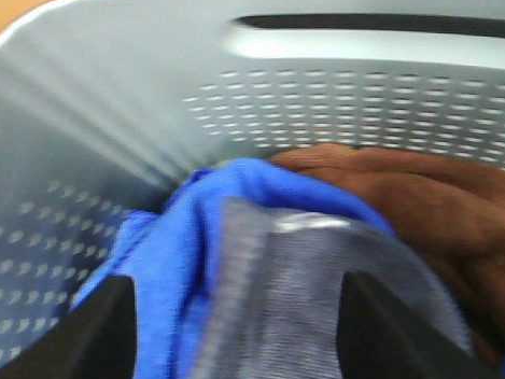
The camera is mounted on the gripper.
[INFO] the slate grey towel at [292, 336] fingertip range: 3 in
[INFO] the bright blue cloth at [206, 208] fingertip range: 3 in
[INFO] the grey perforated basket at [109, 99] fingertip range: 4 in
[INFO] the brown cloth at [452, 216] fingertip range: 5 in
